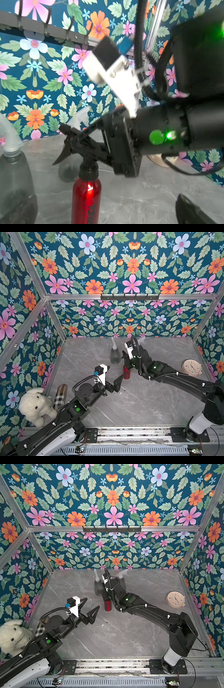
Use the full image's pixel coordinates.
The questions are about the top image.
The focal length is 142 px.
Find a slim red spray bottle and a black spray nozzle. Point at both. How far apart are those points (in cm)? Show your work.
Slim red spray bottle: pixel (85, 209), depth ≈ 21.8 cm
Black spray nozzle: pixel (78, 146), depth ≈ 20.2 cm
Difference in the image plane ≈ 9.4 cm
Depth difference = 21.8 - 20.2 = 1.6 cm
Distance = √(difference in the image plane² + depth difference²) = √(9.4² + 1.6²) = 9.5 cm
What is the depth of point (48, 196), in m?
0.39
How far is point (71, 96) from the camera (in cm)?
65.1
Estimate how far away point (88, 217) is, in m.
0.22
